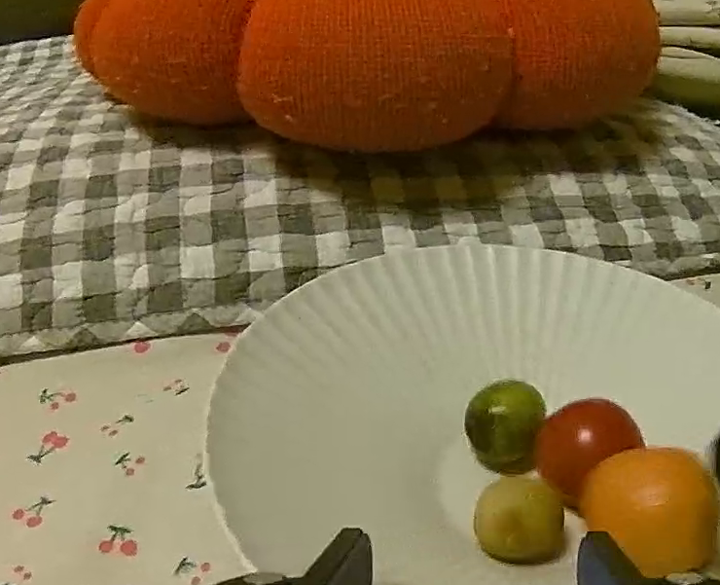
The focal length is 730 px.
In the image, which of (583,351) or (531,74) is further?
(531,74)

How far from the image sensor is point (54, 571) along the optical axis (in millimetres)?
217

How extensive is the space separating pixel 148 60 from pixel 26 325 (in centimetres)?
13.8

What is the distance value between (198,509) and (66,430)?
0.262 feet

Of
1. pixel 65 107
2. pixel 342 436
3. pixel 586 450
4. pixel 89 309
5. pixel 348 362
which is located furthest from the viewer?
pixel 65 107

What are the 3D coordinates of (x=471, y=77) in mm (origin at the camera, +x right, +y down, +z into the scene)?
(49, -100, 323)

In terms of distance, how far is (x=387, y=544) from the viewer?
202 millimetres

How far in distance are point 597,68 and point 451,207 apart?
0.10 metres

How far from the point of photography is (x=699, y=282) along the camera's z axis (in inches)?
13.24

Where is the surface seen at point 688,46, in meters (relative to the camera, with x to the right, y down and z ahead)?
(0.256, -0.207, 0.521)

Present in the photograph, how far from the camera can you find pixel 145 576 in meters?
0.21

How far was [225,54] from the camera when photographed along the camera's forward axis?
325mm

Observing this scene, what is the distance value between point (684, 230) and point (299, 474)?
0.25m

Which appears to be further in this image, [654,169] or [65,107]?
[65,107]

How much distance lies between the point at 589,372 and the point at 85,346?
220 millimetres

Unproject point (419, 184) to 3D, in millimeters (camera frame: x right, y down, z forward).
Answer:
(29, -54, 360)

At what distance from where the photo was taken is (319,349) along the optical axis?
0.843 ft

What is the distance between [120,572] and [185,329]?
0.409 ft

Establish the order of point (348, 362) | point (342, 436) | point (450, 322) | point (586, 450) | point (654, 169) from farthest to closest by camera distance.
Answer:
1. point (654, 169)
2. point (450, 322)
3. point (348, 362)
4. point (342, 436)
5. point (586, 450)

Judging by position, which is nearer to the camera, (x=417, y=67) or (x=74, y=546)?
(x=74, y=546)

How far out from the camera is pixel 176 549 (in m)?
0.22

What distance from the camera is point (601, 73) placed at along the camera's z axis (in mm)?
348

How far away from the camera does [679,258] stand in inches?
13.58
